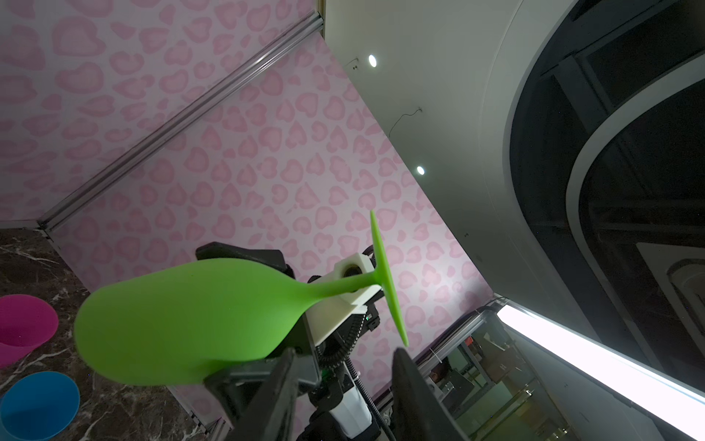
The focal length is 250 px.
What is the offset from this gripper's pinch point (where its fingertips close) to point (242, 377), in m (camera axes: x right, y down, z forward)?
(-0.053, 0.028, 0.038)

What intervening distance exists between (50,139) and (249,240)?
46.5 cm

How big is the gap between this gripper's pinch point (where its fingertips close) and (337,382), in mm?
256

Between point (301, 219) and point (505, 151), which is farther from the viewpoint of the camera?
point (505, 151)

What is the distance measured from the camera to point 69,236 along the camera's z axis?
71.2cm

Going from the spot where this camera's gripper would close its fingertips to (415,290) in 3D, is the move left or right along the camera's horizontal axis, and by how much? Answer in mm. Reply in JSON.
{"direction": "right", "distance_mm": 248}

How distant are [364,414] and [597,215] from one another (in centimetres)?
244.2

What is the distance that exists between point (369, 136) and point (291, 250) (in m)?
0.428

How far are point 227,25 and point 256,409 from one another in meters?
0.746

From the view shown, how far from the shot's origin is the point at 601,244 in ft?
6.310

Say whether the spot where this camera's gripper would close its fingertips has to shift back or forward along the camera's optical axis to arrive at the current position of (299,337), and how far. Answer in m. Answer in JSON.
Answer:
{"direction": "forward", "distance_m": 0.110}

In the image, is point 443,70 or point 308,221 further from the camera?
point 443,70

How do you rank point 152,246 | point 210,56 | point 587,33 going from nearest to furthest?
point 210,56 < point 152,246 < point 587,33

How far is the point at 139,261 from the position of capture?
2.426 ft

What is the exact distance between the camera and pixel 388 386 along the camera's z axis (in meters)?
0.816

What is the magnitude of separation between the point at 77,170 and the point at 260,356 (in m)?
0.819

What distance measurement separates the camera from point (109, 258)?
0.728m

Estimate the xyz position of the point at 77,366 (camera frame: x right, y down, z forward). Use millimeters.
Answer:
(-576, 297, 534)

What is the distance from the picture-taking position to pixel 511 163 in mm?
2117

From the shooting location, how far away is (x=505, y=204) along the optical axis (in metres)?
2.283

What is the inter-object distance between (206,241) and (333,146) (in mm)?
485

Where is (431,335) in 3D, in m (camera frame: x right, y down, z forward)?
(0.301, 0.367, 0.839)

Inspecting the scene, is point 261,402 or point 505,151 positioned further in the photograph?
point 505,151

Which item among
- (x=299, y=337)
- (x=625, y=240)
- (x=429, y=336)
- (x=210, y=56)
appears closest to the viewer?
(x=299, y=337)

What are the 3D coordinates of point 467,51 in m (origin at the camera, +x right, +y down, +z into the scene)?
(0.854, -1.076, 1.681)

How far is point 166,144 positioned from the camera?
730 mm

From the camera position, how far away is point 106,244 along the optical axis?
2.380 ft
